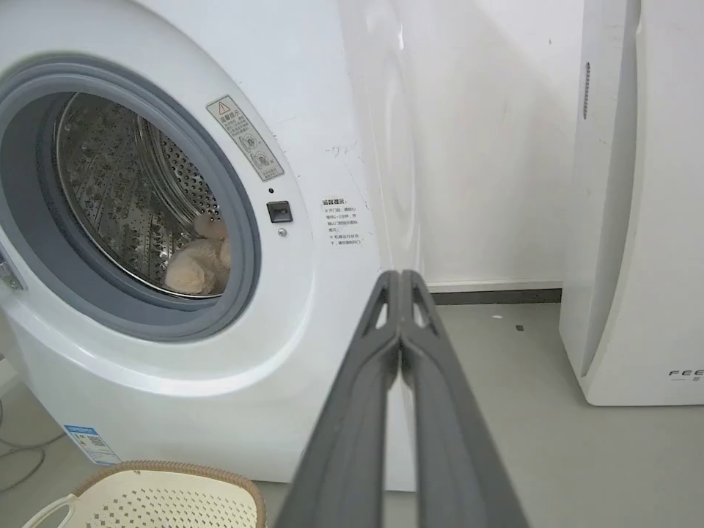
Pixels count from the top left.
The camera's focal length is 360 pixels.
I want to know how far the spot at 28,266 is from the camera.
~50.2 cm.

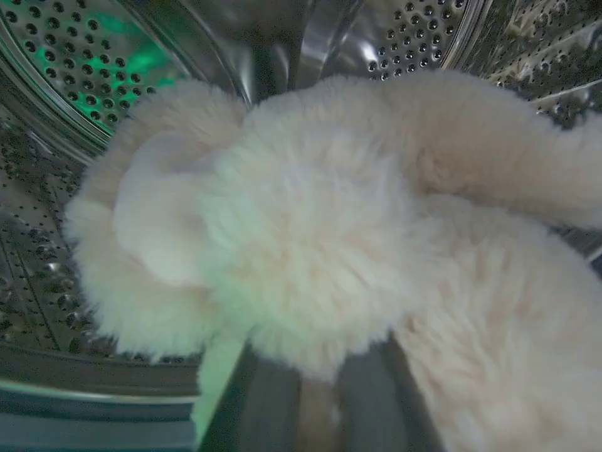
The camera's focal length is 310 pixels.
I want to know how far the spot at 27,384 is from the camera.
~12.1 cm.

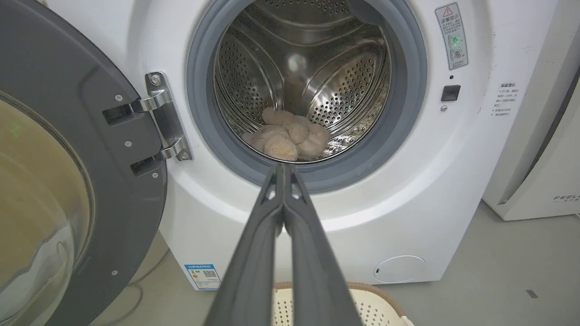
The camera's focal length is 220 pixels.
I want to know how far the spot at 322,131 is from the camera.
~62.5 cm.

